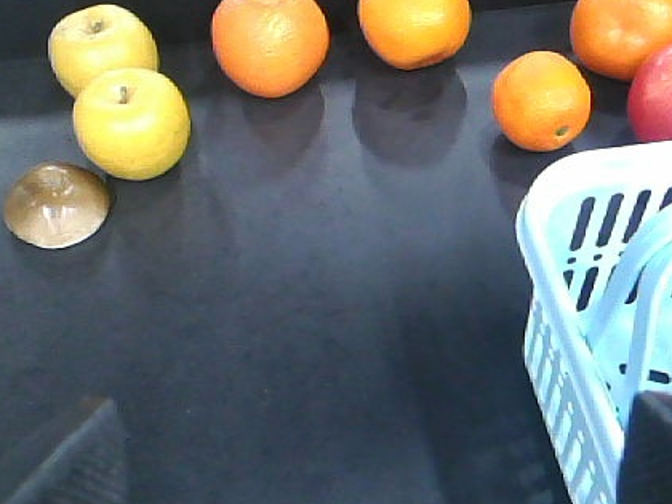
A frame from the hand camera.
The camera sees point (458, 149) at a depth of 634 mm.
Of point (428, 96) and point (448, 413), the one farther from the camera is point (428, 96).
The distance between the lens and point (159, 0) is 686 mm.
